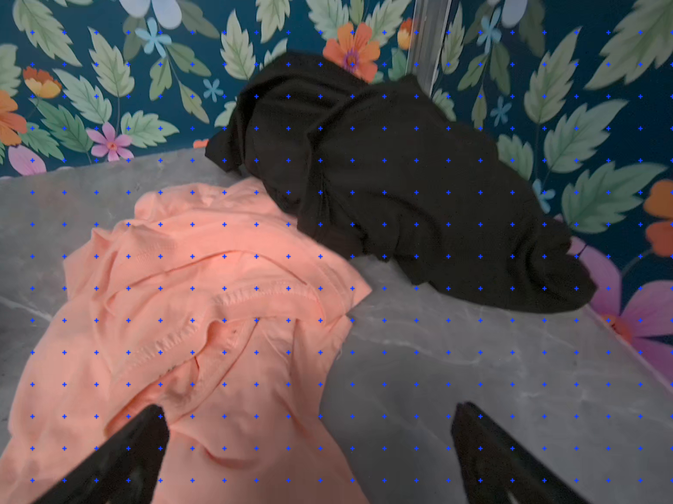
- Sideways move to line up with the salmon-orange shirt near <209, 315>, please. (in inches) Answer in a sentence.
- Measured left/right from the fingertips, the salmon-orange shirt near <209, 315> sits 2.5 inches to the left.
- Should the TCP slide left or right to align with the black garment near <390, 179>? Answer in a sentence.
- In the photo, the black garment near <390, 179> is found to the right of the gripper.
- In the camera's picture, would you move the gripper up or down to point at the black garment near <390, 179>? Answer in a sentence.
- For pointing at the black garment near <390, 179>, the required shift in the wrist image is up.
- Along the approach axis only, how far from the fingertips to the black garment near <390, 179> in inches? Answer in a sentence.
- The axial distance from the jaws to the black garment near <390, 179> is 4.7 inches.
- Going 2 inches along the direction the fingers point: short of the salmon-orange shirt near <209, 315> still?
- yep
